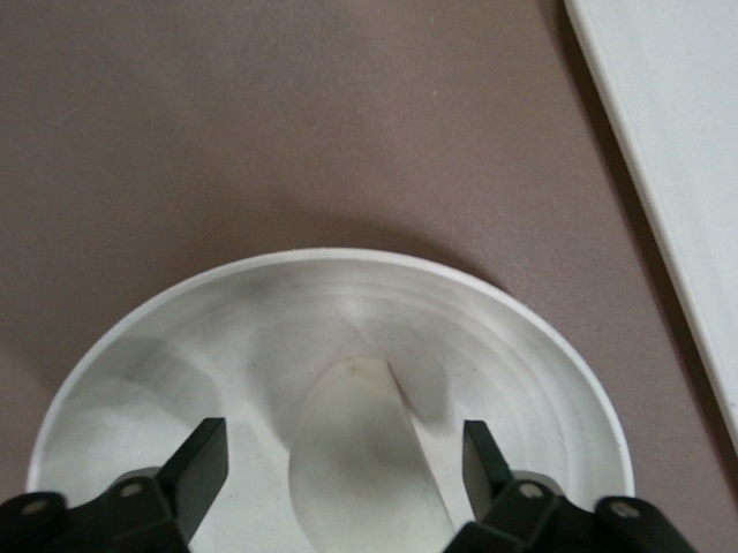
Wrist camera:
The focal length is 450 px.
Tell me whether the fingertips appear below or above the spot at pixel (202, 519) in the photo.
above
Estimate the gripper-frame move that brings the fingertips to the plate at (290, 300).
left: 1.7cm, up: 5.7cm, back: 1.2cm
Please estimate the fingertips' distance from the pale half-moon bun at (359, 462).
roughly 3.5cm
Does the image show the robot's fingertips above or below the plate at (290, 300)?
below
